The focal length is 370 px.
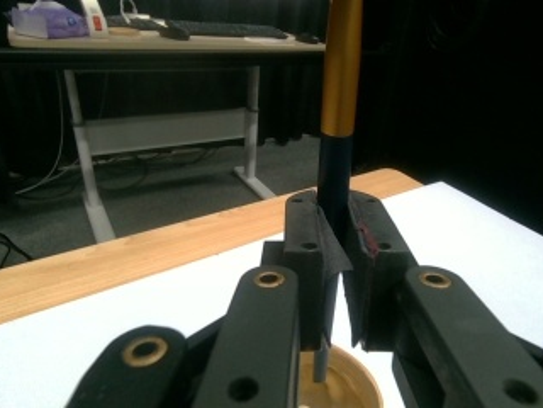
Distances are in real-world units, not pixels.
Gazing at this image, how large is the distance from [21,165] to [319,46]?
130.7 centimetres

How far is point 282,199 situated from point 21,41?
2.671ft

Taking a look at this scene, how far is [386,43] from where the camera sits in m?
1.284

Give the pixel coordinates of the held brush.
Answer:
(341, 68)

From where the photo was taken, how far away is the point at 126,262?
1.325 ft

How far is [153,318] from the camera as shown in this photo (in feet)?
1.047

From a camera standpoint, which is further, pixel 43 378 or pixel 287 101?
pixel 287 101

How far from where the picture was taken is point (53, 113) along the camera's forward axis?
61.06 inches

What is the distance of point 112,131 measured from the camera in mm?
1550

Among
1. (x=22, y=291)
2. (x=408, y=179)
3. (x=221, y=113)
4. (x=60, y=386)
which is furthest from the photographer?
(x=221, y=113)

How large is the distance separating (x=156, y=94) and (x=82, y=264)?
1.319 metres

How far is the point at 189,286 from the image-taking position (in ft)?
1.159

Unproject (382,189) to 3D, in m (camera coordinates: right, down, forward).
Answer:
(0.180, -0.023, 0.584)

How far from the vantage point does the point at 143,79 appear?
1.517 m

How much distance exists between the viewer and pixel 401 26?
3.985 ft

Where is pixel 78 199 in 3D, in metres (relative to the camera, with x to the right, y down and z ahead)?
(-0.876, -0.020, 1.734)

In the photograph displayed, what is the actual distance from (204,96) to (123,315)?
148.9cm

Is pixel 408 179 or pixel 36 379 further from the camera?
pixel 408 179
